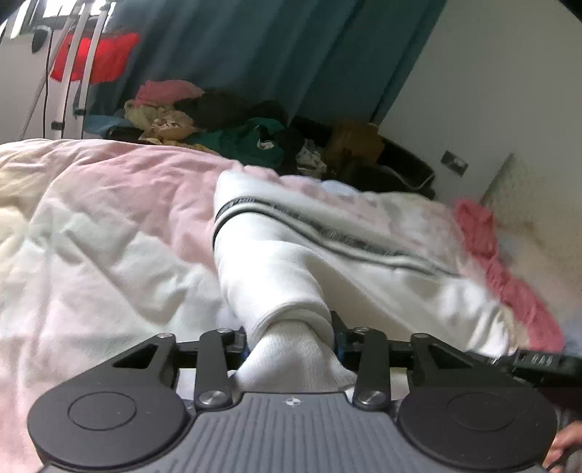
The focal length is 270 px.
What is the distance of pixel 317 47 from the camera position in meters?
1.11

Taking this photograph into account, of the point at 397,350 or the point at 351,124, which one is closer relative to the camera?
the point at 397,350

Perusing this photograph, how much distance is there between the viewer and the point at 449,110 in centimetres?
117.7

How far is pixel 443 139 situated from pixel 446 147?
1.92 inches

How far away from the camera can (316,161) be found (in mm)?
1120

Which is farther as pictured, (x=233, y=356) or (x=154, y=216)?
(x=154, y=216)

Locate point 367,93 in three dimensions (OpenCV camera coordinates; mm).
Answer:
(436, -945, 1375)

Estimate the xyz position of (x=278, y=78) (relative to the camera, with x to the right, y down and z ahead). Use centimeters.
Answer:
(-8.6, -86.8, 115.9)

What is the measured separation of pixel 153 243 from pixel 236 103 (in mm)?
978

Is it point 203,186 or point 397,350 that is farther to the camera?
point 203,186

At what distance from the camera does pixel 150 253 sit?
207 millimetres

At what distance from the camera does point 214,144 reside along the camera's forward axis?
0.82 m

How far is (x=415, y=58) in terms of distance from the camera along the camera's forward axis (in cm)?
127.9

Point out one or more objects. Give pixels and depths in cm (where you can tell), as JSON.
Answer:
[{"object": "curtain", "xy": [255, 47], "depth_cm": 101.6}, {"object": "crumpled cloth", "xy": [509, 277]}, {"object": "quilt", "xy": [109, 226], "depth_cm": 20.1}, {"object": "garment", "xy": [327, 262]}]

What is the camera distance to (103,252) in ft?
0.60

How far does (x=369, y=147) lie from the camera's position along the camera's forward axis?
129.4 centimetres

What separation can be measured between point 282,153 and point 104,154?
2.442 ft

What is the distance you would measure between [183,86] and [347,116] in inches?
36.91
